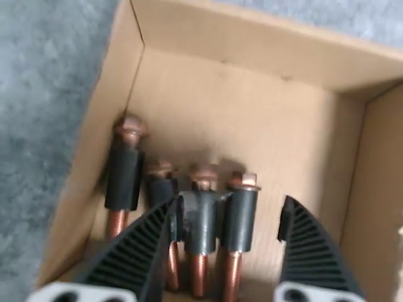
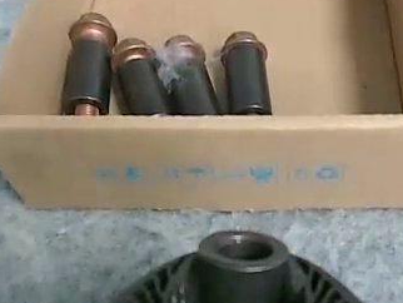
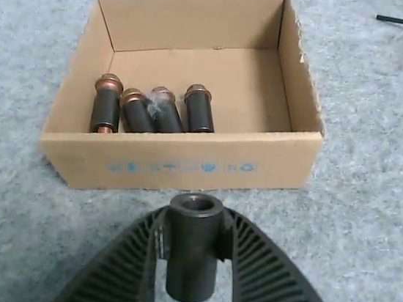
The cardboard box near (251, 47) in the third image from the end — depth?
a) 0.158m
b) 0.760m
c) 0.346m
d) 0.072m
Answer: a
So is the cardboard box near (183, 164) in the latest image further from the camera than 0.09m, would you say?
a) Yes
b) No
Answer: a
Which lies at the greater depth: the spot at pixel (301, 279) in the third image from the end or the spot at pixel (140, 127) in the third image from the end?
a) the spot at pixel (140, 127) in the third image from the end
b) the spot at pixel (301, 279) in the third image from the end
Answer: a
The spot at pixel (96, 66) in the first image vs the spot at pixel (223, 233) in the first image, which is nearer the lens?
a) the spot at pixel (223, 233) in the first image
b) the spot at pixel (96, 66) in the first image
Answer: a
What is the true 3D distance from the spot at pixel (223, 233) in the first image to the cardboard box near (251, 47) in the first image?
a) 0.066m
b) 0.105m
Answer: b
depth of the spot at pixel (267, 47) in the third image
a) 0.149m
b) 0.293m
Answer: b
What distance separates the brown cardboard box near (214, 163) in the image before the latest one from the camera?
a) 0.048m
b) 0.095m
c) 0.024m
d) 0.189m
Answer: d
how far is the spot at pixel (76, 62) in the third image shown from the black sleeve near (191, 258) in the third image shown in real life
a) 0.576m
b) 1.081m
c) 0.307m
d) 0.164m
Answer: d
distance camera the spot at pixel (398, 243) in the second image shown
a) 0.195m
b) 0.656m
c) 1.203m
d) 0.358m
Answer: a
